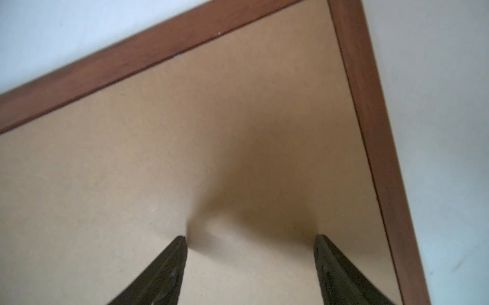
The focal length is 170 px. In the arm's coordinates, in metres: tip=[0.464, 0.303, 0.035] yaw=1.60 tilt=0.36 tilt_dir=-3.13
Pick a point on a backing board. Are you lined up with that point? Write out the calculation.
Backing board: at (158, 132)
Where the gripper would land: (248, 236)
Gap right in the picture ~ -0.048 m
Gap up in the picture ~ 0.058 m
Picture right, in the arm's axes = (cos(yaw), sin(yaw)) = (cos(1.60), sin(1.60)) = (-0.029, 1.000)
Picture up, in the arm's axes = (-sin(yaw), cos(yaw)) = (-1.000, -0.029)
Move = gap right * picture right + gap up * picture up = -0.048 * (-0.029, 1.000) + 0.058 * (-1.000, -0.029) = (-0.057, -0.050) m
New position = tip + move = (0.464, 0.303) + (-0.057, -0.050) = (0.407, 0.253) m
Distance to move = sqrt((-0.057)**2 + (-0.050)**2) = 0.076 m
Lined up (within 0.02 m)? 0.076 >= 0.02, so no
